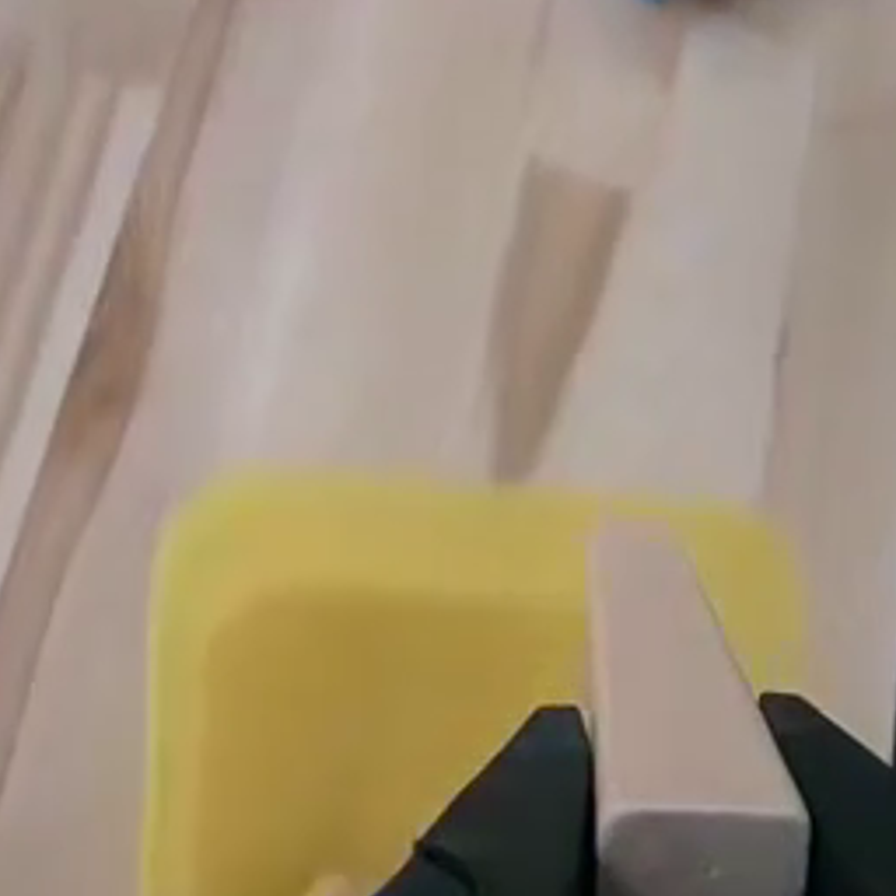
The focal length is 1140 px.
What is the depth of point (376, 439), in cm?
27.9
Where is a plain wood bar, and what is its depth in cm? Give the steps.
Location: (691, 855)
Opposite edges: (596, 848), (806, 848)
Apparent size = 806 - 596 = 210 px
Actual size ≈ 1.4 cm
Distance from the camera = focal length * actual size / apparent size = 1140 * 1.4 / 210 = 7.6 cm
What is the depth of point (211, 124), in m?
0.28
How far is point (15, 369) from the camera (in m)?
0.26
